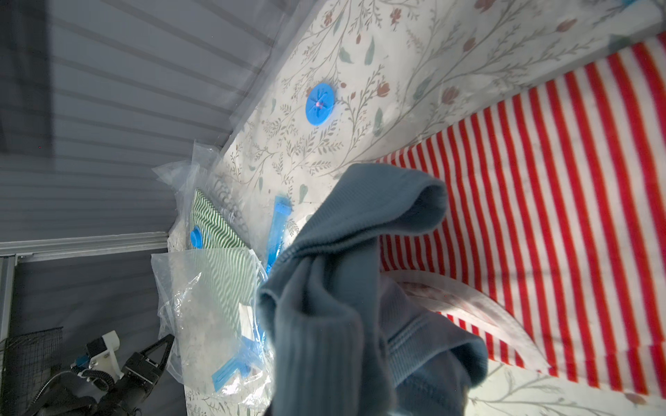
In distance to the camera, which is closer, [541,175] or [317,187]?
[541,175]

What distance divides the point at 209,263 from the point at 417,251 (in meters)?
0.45

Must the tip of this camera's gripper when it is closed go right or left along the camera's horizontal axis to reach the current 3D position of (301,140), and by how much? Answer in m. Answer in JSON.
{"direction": "left", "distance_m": 0.033}

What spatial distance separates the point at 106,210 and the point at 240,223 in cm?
47.3

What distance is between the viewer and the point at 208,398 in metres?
0.59

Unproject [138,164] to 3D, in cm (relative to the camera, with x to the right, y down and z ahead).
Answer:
(-42.7, -8.7, 54.4)

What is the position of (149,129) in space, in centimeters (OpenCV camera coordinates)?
(-35.0, -14.1, 47.4)

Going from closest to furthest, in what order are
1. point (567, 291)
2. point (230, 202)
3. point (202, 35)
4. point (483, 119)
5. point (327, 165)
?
point (567, 291)
point (483, 119)
point (327, 165)
point (202, 35)
point (230, 202)

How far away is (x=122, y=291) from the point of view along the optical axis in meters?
0.77

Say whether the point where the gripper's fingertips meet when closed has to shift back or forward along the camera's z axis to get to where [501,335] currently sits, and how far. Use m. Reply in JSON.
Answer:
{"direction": "forward", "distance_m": 0.091}

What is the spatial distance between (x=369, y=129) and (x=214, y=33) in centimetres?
28.6

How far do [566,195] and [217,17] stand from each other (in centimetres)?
44.8

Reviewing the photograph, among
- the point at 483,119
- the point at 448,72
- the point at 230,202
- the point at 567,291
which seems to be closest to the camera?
the point at 567,291

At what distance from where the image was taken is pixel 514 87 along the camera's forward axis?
0.19 meters

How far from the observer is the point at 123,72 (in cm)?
36.5

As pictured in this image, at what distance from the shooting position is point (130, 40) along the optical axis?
33.1cm

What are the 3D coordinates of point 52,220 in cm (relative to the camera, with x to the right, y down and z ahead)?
(-70.8, 4.0, 61.1)

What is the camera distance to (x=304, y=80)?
362mm

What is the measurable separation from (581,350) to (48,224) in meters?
1.01

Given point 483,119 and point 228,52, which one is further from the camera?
point 228,52

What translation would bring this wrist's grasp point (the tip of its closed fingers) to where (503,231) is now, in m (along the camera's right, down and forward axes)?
(0.147, -0.030, 0.094)

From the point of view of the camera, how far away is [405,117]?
25.2 centimetres

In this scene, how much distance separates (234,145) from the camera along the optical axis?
0.51 m

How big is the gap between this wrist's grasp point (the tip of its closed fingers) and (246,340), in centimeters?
42.6

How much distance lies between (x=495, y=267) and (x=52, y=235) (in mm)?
1037

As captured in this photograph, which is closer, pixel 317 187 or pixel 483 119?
pixel 483 119

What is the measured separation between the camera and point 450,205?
0.21 m
